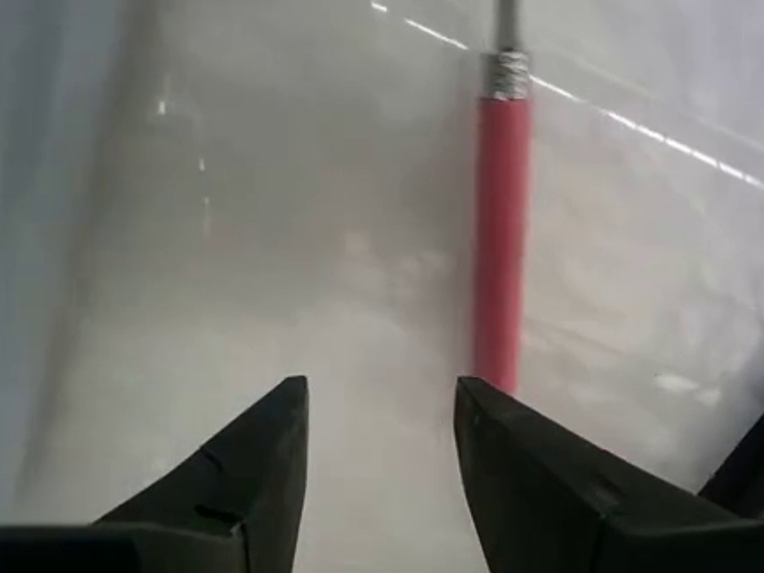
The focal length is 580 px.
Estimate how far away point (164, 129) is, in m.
0.12
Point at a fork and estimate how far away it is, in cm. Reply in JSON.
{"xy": [498, 244], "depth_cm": 12.8}
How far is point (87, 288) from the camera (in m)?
0.13
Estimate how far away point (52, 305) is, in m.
0.13
